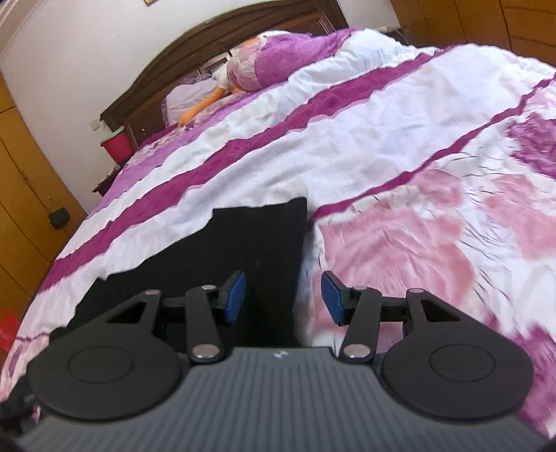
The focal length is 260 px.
depth offset pixel 302,167 relative to pixel 222,273 (cm) = 6
depth offset pixel 95,116 relative to pixel 479,114 (cm) = 151
depth offset pixel 221,100 relative to the black garment at 257,239 (cm) = 88
depth to pixel 259,122 (cm) = 53
Euclidean pixel 302,167–the black garment at 257,239 (cm) = 11
pixel 479,114 distance from pixel 95,116 (cm) = 251
